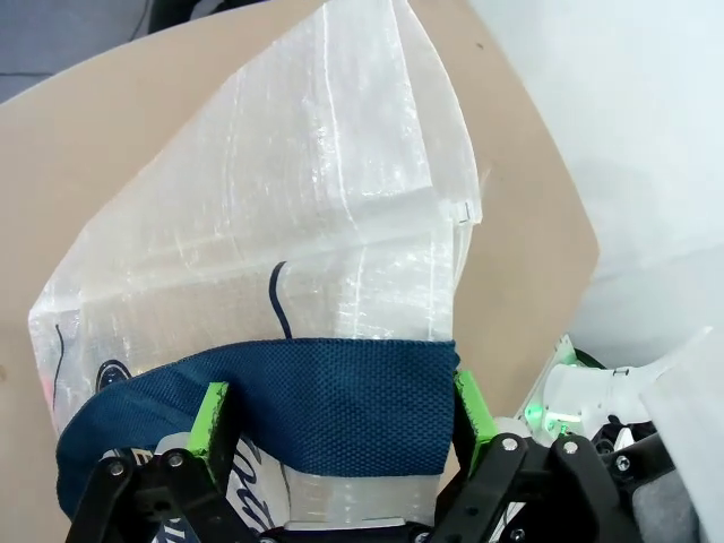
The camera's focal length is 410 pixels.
Which of the surface at (610, 171) and the surface at (46, 110) is the camera farther from? Answer: The surface at (610, 171)
What's the z-distance of the surface at (598, 319) from the camera (millimetres)? A rough figure will do. Answer: 1332 millimeters
Out of the surface at (551, 236) and the surface at (138, 33), which is closer in? Answer: The surface at (551, 236)
Tell me the distance from the viewpoint to the surface at (51, 186). (in millimetres) A rough figure will do. Answer: 245 millimeters
